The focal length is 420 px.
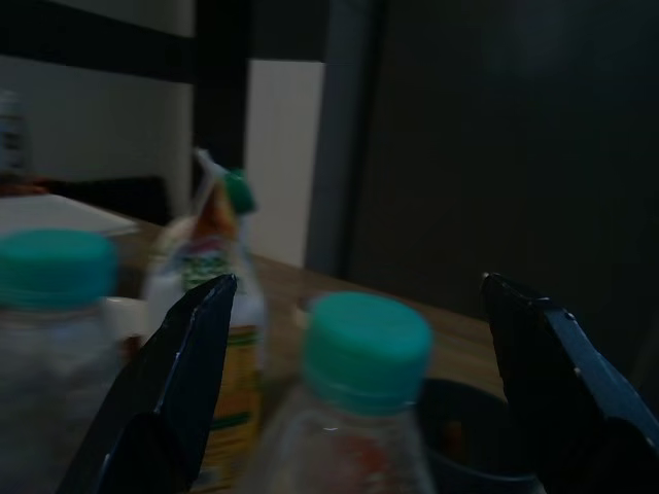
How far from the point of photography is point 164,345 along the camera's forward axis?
74 mm

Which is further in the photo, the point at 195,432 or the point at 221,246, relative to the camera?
the point at 221,246

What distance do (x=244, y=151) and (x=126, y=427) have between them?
29.73 inches

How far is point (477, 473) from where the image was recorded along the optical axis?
135 mm

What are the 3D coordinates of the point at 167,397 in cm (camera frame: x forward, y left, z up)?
(6.6, 2.6, -2.4)

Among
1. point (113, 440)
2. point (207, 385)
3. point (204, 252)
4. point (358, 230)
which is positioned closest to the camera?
point (113, 440)

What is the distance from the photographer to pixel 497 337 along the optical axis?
0.10m

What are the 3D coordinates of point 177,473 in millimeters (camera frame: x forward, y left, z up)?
(73, 27, -40)

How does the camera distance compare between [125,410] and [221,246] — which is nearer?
[125,410]

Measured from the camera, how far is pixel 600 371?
0.07m

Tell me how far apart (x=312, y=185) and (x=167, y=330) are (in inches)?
26.85

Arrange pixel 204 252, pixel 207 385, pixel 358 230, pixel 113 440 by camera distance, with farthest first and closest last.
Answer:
1. pixel 358 230
2. pixel 204 252
3. pixel 207 385
4. pixel 113 440

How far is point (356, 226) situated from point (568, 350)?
768mm

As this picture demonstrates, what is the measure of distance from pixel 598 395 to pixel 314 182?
70.1 cm

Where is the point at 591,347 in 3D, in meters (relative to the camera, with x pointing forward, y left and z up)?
(0.073, -0.045, -0.018)

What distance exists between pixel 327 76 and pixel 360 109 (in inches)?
3.96

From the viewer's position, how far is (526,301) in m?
0.09

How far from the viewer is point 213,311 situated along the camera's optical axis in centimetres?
8.8

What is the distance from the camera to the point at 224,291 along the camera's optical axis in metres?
0.10

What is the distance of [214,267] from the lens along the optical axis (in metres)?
0.19

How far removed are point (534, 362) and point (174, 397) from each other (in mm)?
65

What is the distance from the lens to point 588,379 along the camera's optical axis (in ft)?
0.22

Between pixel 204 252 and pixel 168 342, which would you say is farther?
pixel 204 252
